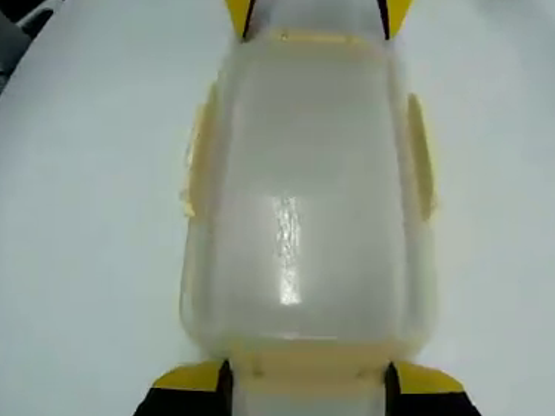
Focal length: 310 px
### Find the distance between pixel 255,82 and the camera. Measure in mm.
173

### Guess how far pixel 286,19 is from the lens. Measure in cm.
19.7

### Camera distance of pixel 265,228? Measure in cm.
14.1

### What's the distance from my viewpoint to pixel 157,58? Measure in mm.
188

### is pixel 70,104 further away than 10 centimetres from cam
Yes

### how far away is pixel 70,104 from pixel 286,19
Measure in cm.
16.5

